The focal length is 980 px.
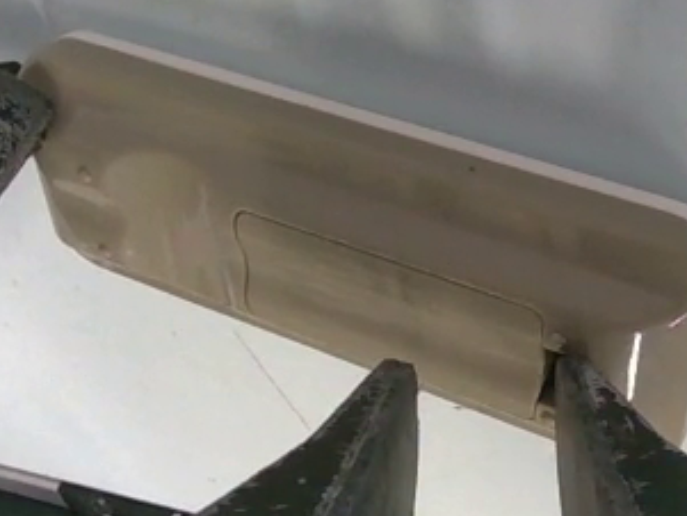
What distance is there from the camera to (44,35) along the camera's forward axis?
203 millimetres

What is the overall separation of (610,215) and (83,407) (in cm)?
19.1

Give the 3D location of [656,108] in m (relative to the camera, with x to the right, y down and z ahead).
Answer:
(0.045, -0.022, 0.137)

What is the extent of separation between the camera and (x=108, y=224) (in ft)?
0.638

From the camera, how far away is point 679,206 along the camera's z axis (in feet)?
0.455

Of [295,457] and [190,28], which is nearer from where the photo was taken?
[295,457]

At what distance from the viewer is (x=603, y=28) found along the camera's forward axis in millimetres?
135

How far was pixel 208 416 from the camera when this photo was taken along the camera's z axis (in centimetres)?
25.4

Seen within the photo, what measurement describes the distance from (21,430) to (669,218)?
0.787 feet

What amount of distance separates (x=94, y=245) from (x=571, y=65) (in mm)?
104

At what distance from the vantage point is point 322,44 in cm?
16.5

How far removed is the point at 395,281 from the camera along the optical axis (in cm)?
15.6

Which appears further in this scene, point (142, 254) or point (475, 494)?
point (475, 494)

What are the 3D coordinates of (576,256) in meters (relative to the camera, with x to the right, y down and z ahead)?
(0.034, 0.000, 0.139)

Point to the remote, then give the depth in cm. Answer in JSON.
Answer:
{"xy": [384, 231], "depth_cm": 15.4}

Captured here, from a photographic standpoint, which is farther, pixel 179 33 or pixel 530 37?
pixel 179 33

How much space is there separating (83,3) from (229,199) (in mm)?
51

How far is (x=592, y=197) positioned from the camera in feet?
0.458
